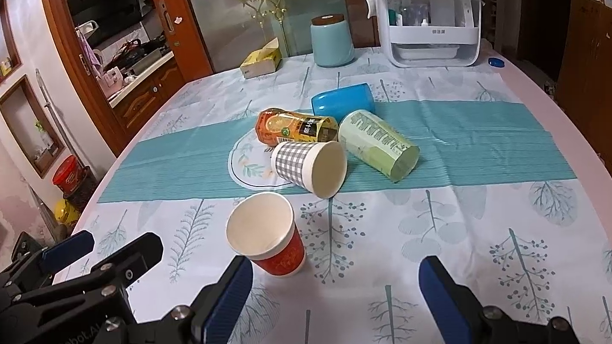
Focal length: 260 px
In a NumPy image array indexed as img[row, col] with row 0 at the top, is the row index of the checkered paper cup at 316,167 smaller than that of the teal canister? -> No.
If someone wrongly assumed the checkered paper cup at 316,167 and the teal canister were equally far from the camera, would they underestimate or overestimate how big the checkered paper cup at 316,167 is compared with the teal canister? -> Overestimate.
